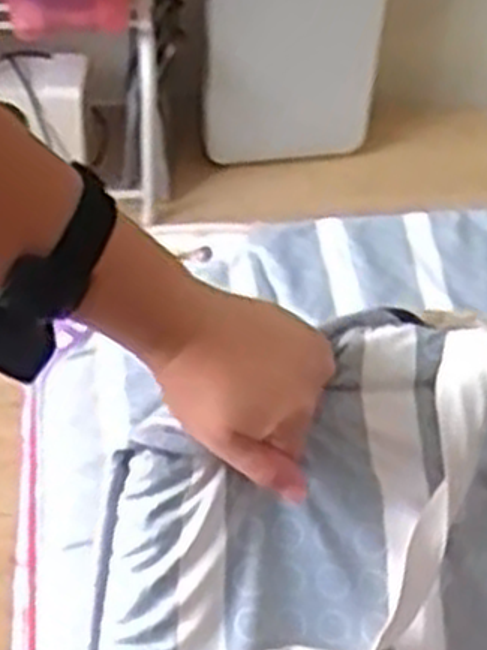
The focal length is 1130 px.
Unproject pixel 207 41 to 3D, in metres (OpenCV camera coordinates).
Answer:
(-0.067, -0.522, 2.105)

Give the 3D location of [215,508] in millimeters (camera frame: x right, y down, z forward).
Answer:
(-15, 94, 576)

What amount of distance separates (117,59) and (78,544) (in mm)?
1250

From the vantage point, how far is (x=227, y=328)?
55.6 centimetres

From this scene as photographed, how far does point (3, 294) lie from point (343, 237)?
822 mm

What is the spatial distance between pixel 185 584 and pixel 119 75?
1.610 m

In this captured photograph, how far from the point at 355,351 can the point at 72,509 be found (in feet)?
1.707

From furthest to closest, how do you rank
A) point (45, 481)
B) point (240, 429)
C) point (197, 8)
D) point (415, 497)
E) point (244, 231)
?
point (197, 8) → point (244, 231) → point (45, 481) → point (415, 497) → point (240, 429)

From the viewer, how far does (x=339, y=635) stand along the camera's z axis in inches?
23.10

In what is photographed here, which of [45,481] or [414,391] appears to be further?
[45,481]

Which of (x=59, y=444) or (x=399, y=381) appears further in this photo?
(x=59, y=444)

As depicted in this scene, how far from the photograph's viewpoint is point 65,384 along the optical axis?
3.763 ft

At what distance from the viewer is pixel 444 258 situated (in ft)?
4.277

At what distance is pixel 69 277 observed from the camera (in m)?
0.501

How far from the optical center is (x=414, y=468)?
61.5 cm

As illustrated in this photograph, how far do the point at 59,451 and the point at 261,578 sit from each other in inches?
21.20

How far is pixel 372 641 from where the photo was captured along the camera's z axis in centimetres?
58.3

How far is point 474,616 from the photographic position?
1.959 feet

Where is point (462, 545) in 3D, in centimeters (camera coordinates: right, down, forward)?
(11.5, 11.7, 60.2)

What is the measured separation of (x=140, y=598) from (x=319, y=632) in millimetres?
96

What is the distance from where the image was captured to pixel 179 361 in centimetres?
54.8

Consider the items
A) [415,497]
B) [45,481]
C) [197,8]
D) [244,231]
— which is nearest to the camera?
[415,497]

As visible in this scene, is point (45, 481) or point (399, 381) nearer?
point (399, 381)
